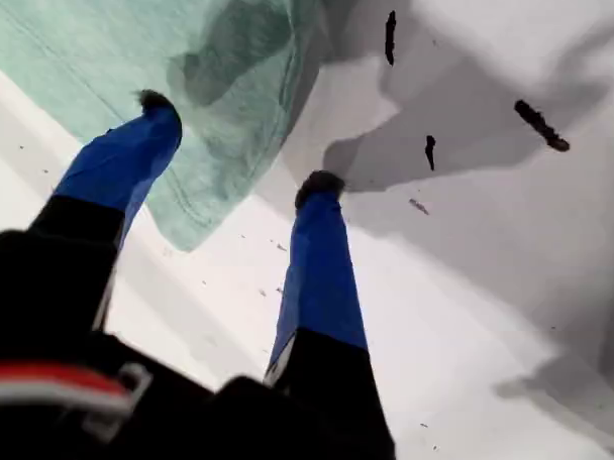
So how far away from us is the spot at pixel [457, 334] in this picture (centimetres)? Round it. Roughly 16 cm.
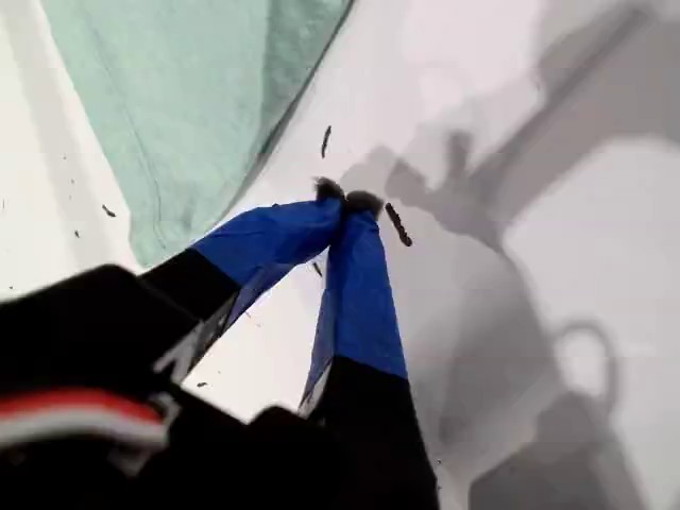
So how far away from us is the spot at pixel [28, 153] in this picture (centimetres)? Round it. Roughly 29 cm.
